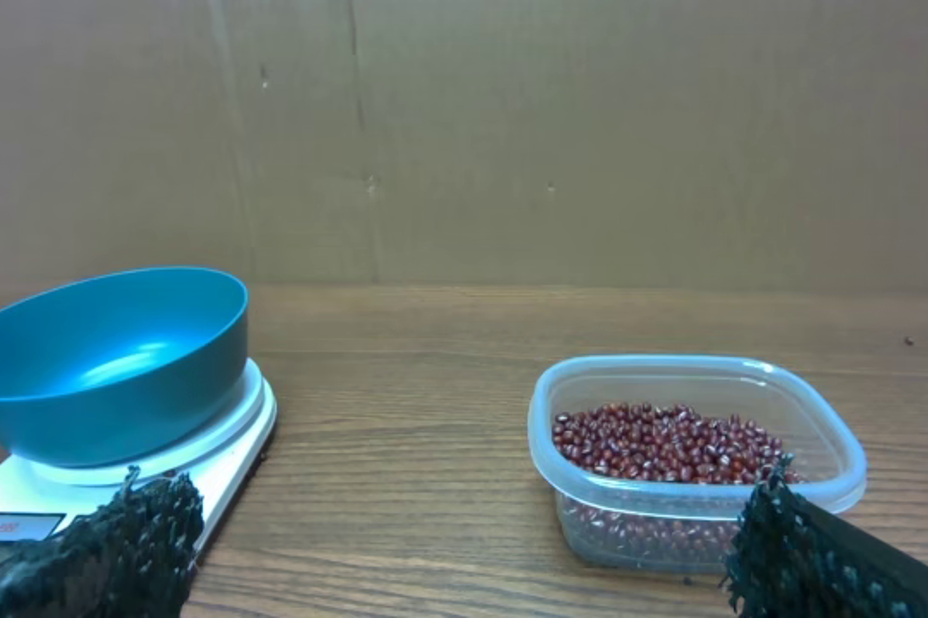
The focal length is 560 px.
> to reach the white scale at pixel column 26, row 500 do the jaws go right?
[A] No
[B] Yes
[A] No
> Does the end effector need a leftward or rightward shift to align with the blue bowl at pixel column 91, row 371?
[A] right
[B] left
[B] left
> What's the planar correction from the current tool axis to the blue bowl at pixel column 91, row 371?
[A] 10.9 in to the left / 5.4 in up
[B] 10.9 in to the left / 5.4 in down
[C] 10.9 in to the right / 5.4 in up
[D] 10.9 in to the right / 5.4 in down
[B] 10.9 in to the left / 5.4 in down
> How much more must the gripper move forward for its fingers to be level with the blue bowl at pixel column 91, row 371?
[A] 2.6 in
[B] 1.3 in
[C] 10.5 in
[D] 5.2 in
[C] 10.5 in
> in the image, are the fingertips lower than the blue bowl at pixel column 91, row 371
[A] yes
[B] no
[A] yes
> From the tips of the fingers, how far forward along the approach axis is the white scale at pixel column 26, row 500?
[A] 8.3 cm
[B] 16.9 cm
[B] 16.9 cm
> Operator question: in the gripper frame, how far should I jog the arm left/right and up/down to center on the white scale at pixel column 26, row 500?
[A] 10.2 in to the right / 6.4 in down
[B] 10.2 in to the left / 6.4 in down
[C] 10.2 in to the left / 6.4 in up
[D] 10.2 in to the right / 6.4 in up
[B] 10.2 in to the left / 6.4 in down
